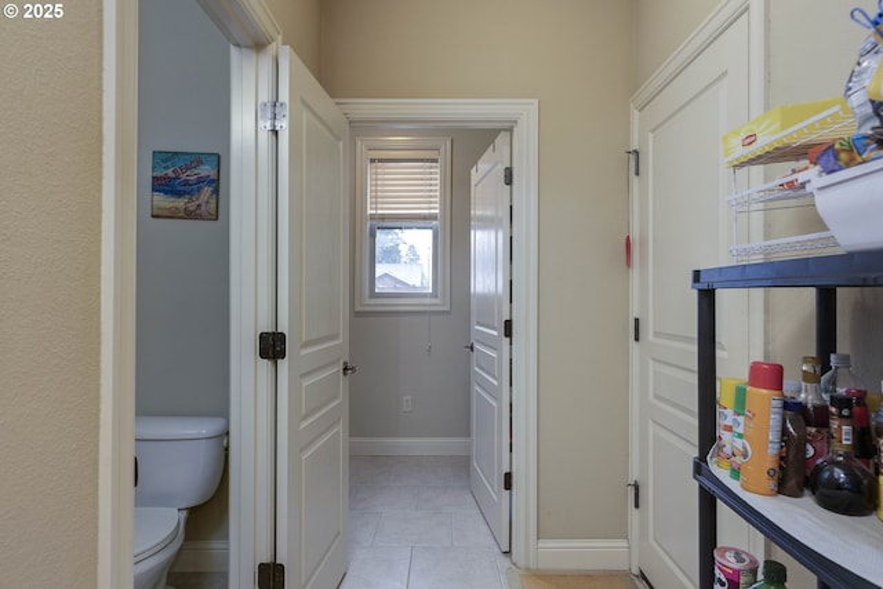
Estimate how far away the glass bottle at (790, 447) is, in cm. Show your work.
Endpoints: (797, 399), (791, 497)
Actual size: about 16.8 cm
Size in pixels = sqrt((797 - 791)^2 + (497 - 399)^2) = 98 px
Focal length: about 470 px
Depth = focal length * actual size / size in pixels = 470 * 16.8 / 98 = 80.6 cm
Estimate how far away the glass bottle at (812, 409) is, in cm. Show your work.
Endpoints: (810, 356), (818, 461)
Actual size: about 18.1 cm
Size in pixels = sqrt((818 - 810)^2 + (461 - 356)^2) = 105 px
Depth = focal length * actual size / size in pixels = 470 * 18.1 / 105 = 81.0 cm
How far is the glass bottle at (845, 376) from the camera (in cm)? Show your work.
Endpoints: (832, 353), (844, 392)
Actual size: about 7.6 cm
Size in pixels = sqrt((844 - 832)^2 + (392 - 353)^2) = 41 px
Depth = focal length * actual size / size in pixels = 470 * 7.6 / 41 = 87.1 cm
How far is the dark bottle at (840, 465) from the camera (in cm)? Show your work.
Endpoints: (831, 396), (865, 516)
Actual size: about 19.9 cm
Size in pixels = sqrt((865 - 831)^2 + (516 - 396)^2) = 125 px
Depth = focal length * actual size / size in pixels = 470 * 19.9 / 125 = 74.8 cm
